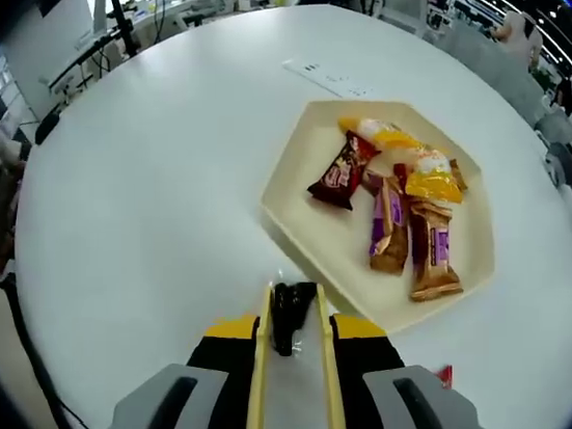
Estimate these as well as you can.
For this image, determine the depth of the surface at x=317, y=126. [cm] The distance between the camera and the surface at x=317, y=126 comes out to 19.0 cm.
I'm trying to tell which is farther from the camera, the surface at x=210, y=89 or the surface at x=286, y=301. Of the surface at x=210, y=89 and the surface at x=286, y=301, the more remote from the camera is the surface at x=210, y=89.
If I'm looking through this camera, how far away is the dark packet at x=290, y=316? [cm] The camera sees the dark packet at x=290, y=316 at a depth of 13.4 cm.
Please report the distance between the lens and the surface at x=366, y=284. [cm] From the viewpoint of this photo, the surface at x=366, y=284 is 14.1 cm away.
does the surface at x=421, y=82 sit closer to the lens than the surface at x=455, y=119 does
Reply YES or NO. NO
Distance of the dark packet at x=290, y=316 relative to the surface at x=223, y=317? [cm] Taking depth into account, the surface at x=223, y=317 and the dark packet at x=290, y=316 are 4.6 cm apart.
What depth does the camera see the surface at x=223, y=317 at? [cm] The surface at x=223, y=317 appears at a camera distance of 13.7 cm.
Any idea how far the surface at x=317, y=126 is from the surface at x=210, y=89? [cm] Straight-line distance, the surface at x=317, y=126 to the surface at x=210, y=89: 17.0 cm.
